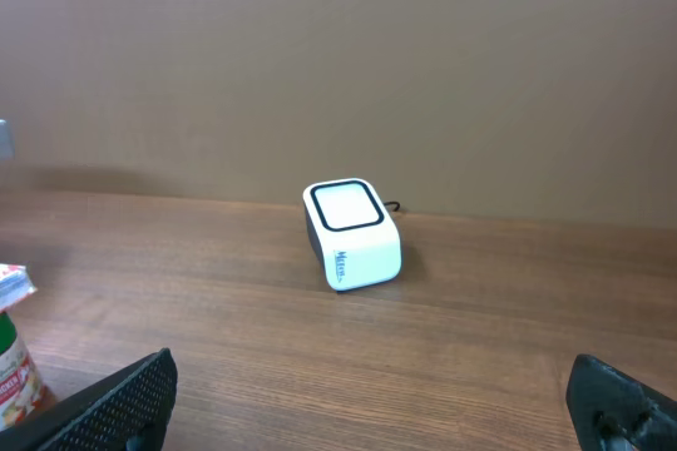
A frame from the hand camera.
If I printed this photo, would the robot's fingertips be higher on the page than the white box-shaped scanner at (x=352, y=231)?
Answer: No.
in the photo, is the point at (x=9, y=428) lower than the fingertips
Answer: Yes.
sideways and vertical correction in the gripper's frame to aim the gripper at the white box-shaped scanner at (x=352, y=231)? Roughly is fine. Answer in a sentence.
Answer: Move 2 centimetres left and 12 centimetres down.
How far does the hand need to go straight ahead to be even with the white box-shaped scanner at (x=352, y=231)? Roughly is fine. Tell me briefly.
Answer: Around 33 centimetres to go.
